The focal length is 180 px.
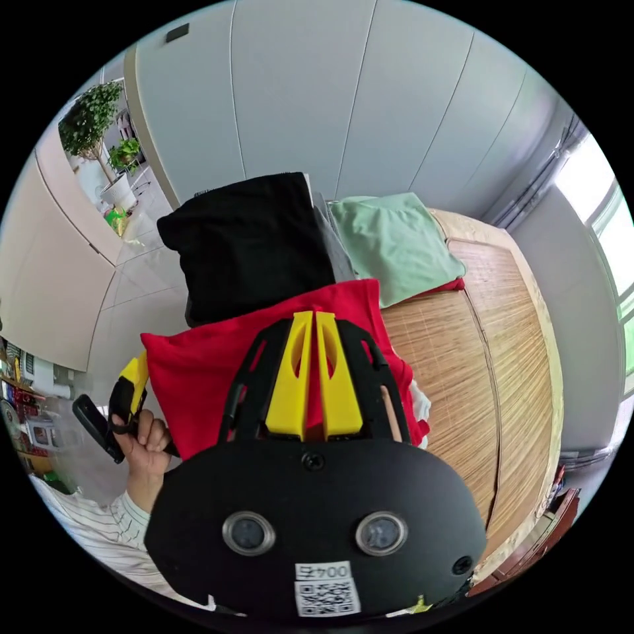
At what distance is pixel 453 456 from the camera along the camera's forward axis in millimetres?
311

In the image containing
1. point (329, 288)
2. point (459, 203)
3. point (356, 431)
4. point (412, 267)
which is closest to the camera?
point (356, 431)

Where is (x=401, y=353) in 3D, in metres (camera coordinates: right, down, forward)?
(0.190, 0.075, 0.390)

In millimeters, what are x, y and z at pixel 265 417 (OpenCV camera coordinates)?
(-20, 36, 62)

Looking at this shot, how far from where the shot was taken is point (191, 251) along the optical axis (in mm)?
263

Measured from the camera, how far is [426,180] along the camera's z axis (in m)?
0.948

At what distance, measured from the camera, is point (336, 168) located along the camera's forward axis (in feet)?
2.780

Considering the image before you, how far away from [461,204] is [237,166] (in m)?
1.799

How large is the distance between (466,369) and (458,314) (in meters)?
0.157

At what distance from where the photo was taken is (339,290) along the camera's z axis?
243 mm

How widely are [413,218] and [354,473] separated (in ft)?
1.803

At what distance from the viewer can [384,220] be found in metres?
0.387

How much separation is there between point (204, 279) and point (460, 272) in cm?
58.9

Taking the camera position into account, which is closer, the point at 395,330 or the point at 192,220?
the point at 192,220

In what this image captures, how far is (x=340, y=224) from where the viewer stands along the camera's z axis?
1.292ft

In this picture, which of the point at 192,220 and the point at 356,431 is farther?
the point at 192,220

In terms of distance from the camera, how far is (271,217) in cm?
29.0

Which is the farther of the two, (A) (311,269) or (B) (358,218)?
(B) (358,218)

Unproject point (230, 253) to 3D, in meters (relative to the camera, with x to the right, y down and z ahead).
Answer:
(-0.137, -0.104, 0.255)

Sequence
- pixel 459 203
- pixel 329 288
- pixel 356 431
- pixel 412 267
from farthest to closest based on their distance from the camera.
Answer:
pixel 459 203 → pixel 412 267 → pixel 329 288 → pixel 356 431

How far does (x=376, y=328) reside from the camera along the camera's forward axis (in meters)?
0.255

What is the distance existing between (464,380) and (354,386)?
1.617 feet

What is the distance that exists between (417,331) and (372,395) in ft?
1.326
